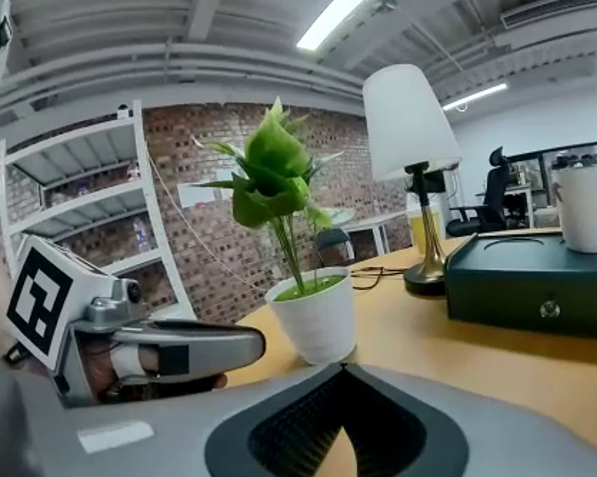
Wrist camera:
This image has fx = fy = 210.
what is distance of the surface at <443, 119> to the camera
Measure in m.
0.267 m
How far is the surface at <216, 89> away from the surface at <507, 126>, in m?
4.953 m
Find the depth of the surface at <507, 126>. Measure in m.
2.827 m
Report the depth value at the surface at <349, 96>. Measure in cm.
271.6 cm
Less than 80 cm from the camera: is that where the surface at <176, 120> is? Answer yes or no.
no
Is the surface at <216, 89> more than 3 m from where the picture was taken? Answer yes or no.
no
